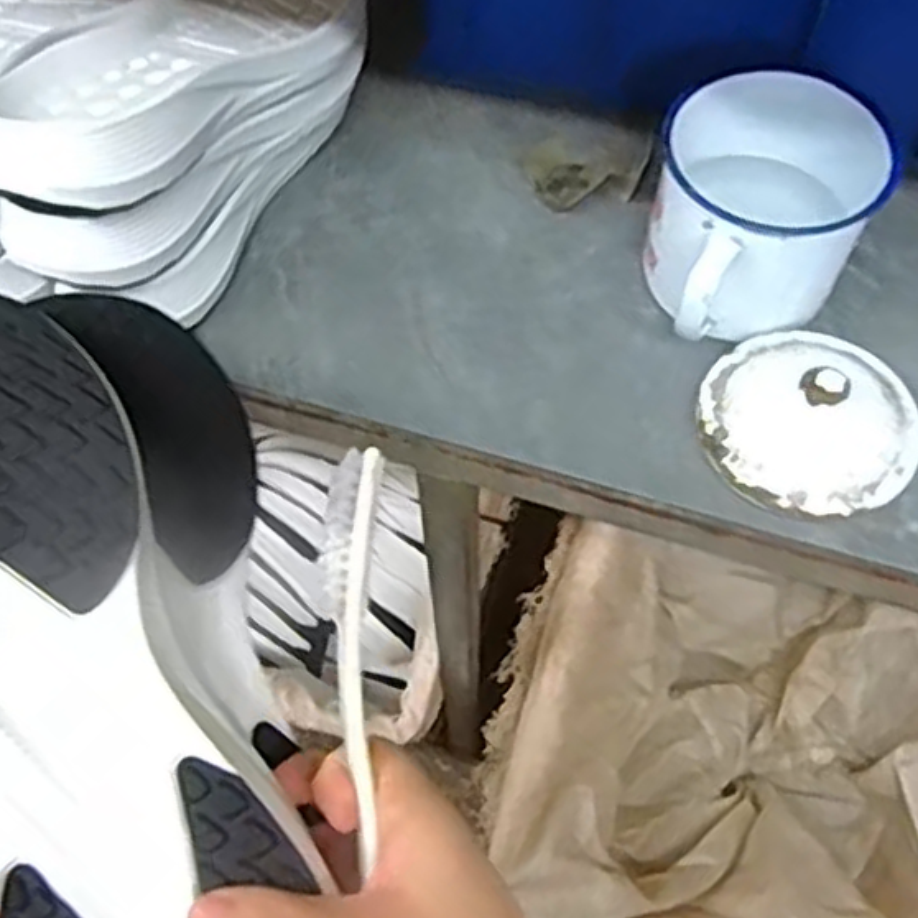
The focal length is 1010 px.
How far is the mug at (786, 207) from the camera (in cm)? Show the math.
Edge pixels: (749, 70), (749, 338)
Real size ≈ 13.5 cm
Size in the image = 338 - 70 = 268 px
Distance from the camera = focal length × real size / size in the image = 1010 × 13.5 / 268 = 50.9 cm
